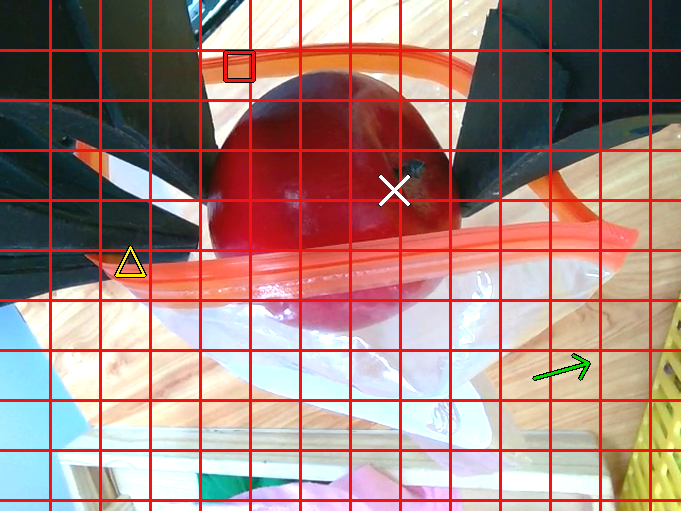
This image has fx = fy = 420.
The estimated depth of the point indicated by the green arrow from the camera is 31.7 cm.
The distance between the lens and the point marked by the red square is 16.3 cm.
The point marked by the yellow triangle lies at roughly 11.7 cm from the camera.
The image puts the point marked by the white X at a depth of 10.6 cm.
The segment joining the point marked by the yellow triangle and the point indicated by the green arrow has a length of 33.4 cm.
